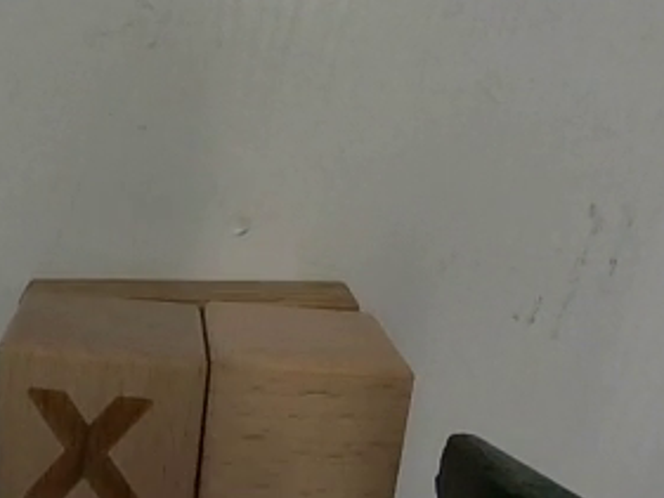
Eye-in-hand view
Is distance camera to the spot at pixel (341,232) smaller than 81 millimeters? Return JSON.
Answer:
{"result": false}
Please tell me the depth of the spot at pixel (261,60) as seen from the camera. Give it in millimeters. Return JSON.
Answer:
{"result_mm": 166}
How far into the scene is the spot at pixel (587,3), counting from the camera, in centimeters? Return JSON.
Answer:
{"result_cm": 17.3}
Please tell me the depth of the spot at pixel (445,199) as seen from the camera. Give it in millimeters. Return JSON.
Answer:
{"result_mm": 177}
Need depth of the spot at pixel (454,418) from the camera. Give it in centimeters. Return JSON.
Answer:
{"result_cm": 18.7}
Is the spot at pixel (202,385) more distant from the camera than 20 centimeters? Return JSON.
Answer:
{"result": false}
